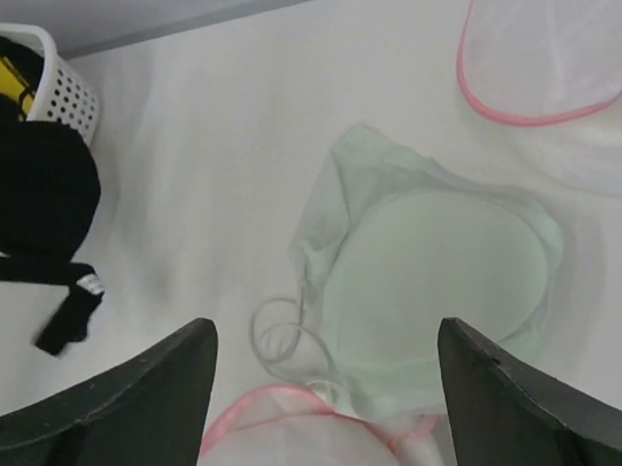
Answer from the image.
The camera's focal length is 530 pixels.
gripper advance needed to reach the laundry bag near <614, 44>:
6.4 inches
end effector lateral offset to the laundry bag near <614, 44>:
right by 5.5 inches
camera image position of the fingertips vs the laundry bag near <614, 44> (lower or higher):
lower
